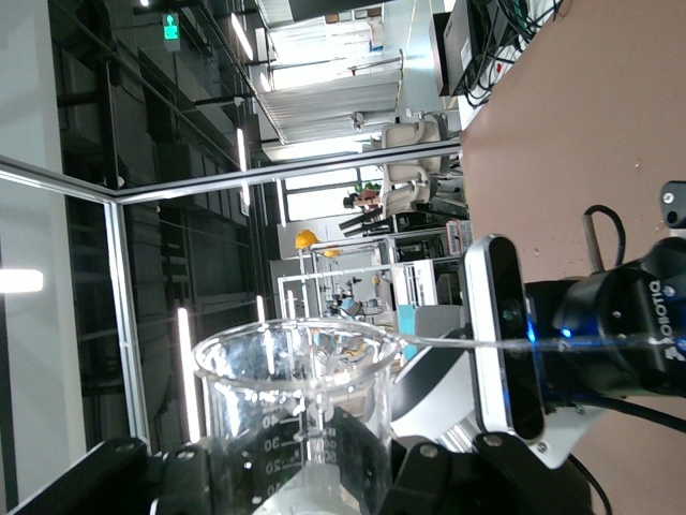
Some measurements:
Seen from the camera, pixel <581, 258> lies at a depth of 690 millimetres.
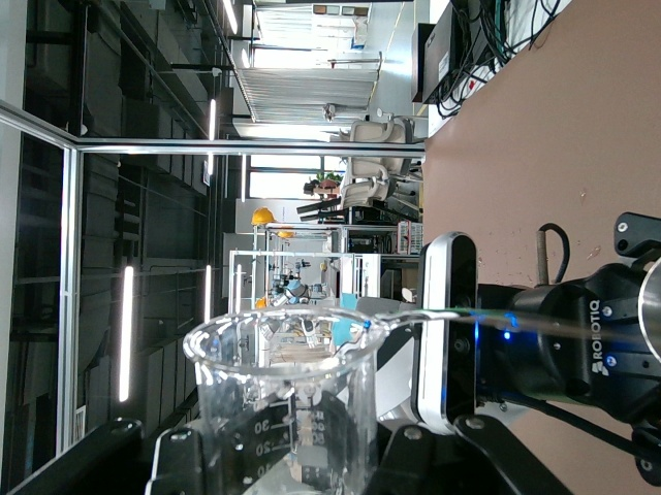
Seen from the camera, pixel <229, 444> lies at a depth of 100 millimetres.
